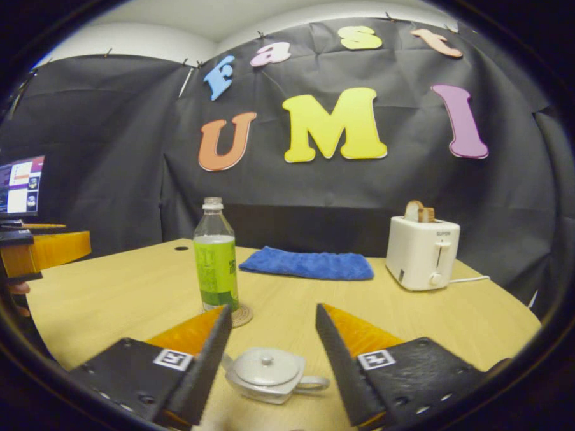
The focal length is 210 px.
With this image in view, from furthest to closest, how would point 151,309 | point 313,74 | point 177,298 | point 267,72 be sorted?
point 267,72 → point 313,74 → point 177,298 → point 151,309

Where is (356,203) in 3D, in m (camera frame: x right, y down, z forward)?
(0.221, -0.044, 0.619)

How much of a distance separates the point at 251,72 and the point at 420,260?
3.800 ft

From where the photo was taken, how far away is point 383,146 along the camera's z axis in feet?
1.876

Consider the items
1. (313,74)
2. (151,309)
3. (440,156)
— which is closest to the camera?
(151,309)

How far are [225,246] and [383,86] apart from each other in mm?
787

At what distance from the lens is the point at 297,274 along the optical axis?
491 mm

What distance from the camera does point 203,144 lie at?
0.903 m

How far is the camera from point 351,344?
0.263ft

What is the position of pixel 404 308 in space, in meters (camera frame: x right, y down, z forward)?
(0.222, 0.194, 0.295)

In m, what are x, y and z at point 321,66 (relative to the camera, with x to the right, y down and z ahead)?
(0.162, -0.743, 0.654)

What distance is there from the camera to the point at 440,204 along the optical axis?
0.498 metres

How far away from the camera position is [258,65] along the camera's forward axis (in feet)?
2.596

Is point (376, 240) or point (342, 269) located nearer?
point (342, 269)

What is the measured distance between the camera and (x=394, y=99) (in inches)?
20.72

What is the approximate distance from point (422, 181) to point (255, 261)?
0.572m

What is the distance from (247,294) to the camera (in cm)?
38.2

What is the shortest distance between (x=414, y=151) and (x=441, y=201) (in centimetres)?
19.2

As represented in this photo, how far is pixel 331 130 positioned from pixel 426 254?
1.805 feet

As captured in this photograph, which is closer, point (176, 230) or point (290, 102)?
point (290, 102)

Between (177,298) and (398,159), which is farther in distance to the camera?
(398,159)

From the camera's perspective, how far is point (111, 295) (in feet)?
0.882
